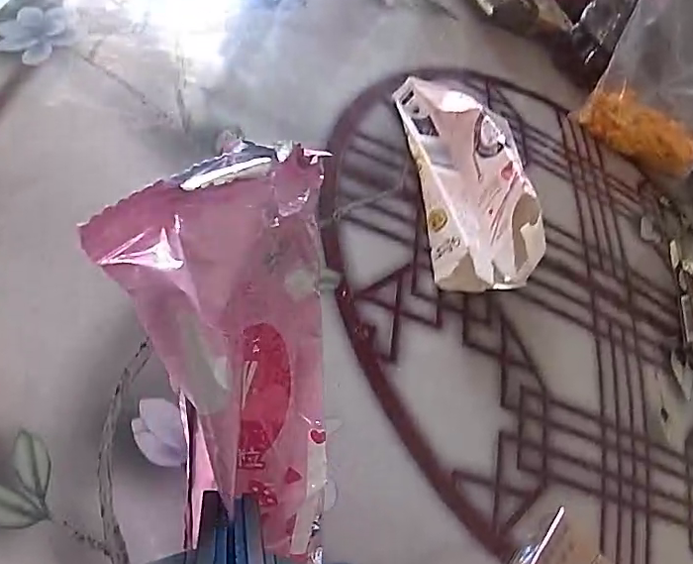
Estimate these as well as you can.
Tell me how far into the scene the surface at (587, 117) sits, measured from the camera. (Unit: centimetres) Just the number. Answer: 52
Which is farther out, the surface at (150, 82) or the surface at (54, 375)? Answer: surface at (150, 82)
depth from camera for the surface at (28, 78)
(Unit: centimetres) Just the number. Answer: 30
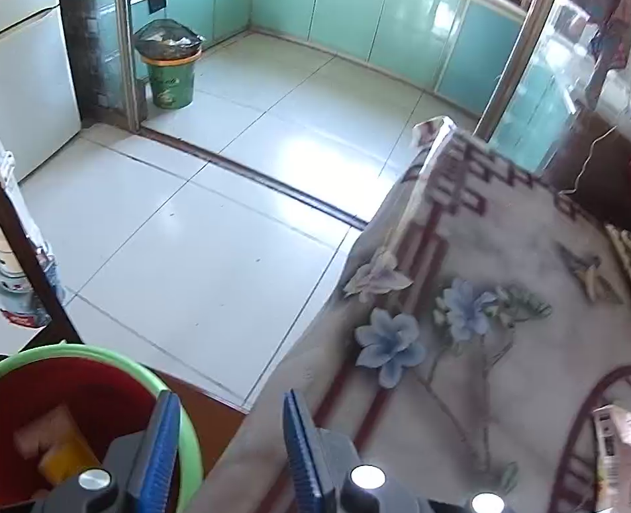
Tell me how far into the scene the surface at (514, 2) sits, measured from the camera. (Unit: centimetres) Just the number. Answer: 185
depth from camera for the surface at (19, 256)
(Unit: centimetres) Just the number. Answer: 39
